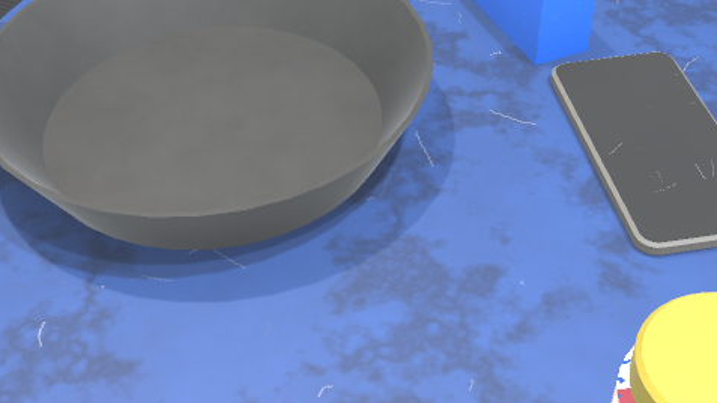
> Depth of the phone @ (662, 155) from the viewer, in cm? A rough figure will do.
About 53 cm
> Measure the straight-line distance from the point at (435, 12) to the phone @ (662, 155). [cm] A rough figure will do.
About 19 cm
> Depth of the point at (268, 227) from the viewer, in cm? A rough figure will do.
About 49 cm
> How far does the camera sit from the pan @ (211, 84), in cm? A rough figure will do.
About 59 cm
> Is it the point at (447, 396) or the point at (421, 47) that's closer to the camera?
The point at (447, 396)
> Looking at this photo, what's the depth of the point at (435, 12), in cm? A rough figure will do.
About 65 cm
